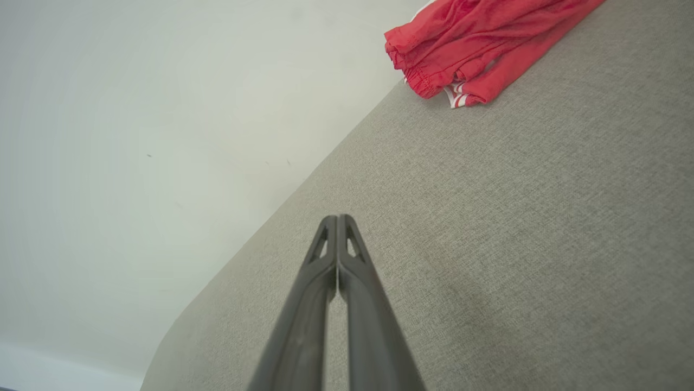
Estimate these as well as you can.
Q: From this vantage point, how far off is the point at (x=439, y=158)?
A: It's roughly 9.9 in from the lens.
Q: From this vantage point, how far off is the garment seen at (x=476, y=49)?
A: It's roughly 9.4 in from the lens.
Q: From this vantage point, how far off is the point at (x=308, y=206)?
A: It's roughly 16.6 in from the lens.
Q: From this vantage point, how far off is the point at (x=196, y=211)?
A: It's roughly 26.4 in from the lens.
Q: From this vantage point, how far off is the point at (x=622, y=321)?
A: It's roughly 4.5 in from the lens.
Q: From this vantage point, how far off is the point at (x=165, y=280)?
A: It's roughly 29.8 in from the lens.
